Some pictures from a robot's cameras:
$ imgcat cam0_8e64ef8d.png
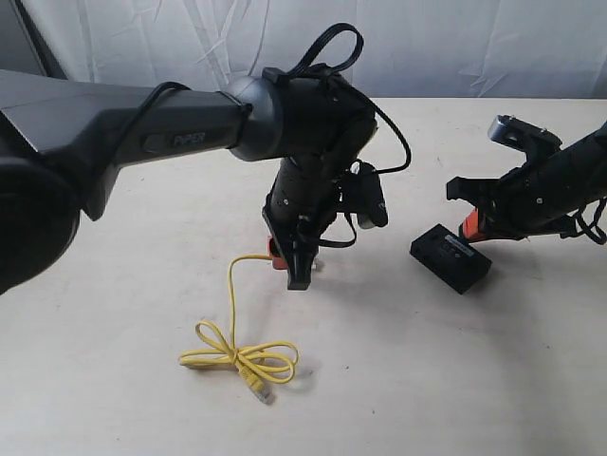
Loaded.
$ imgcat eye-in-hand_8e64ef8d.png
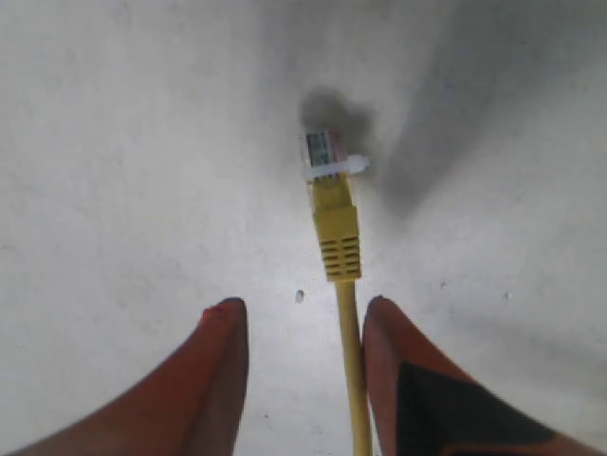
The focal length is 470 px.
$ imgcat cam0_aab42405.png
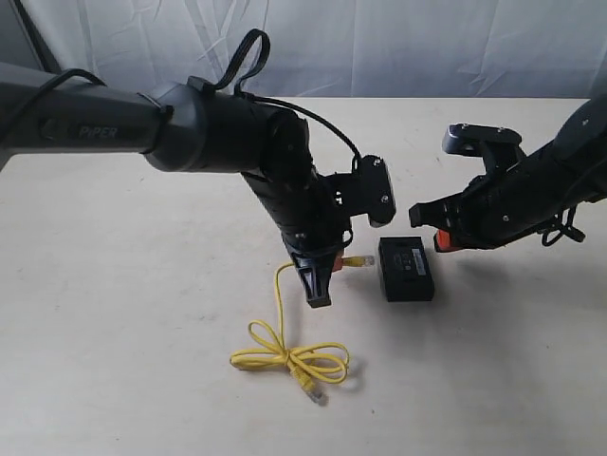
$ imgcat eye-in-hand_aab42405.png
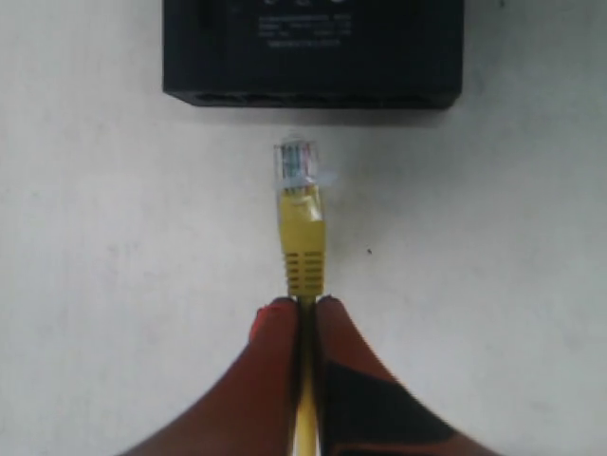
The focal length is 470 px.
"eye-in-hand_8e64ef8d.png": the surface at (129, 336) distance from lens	18.3 centimetres
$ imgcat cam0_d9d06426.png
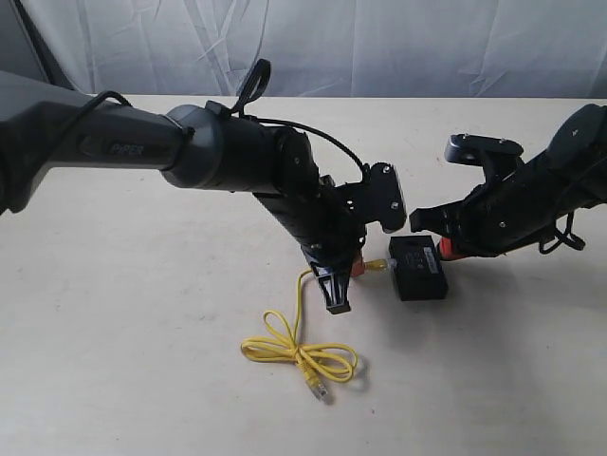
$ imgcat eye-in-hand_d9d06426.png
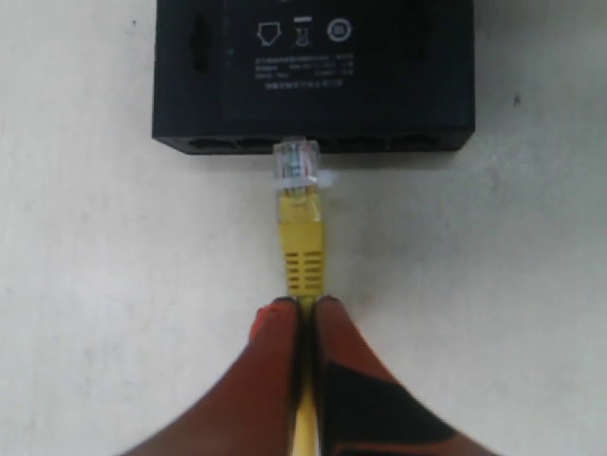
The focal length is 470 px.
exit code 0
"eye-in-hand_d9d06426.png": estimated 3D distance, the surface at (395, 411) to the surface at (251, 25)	9.3 centimetres
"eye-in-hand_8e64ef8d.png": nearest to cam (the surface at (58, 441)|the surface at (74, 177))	The surface at (58, 441)
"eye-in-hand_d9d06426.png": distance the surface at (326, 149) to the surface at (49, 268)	9.5 centimetres
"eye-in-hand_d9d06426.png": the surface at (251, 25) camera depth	11.7 centimetres
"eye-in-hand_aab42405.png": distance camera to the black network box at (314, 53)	12.2 centimetres
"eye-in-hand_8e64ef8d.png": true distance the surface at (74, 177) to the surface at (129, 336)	7.0 centimetres
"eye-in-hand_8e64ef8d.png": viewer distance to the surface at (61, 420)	22.5 centimetres
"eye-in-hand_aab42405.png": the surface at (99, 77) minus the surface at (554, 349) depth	2.2 centimetres
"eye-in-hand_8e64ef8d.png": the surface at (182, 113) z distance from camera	12.8 centimetres
